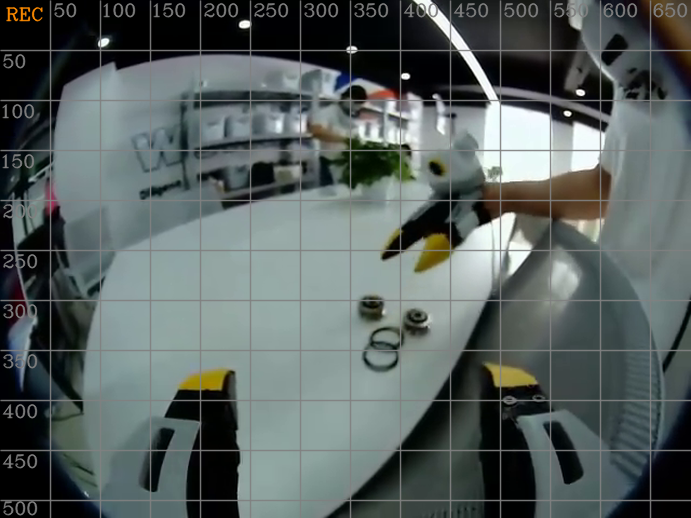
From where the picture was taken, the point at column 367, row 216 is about 0.83 m away.
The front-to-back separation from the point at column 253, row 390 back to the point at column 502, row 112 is 3.18 m.
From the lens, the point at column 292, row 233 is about 0.67 m away.
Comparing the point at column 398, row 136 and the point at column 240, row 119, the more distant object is the point at column 398, row 136.
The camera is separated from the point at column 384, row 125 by 3.28 m.
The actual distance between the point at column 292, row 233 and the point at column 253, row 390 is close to 0.52 m.
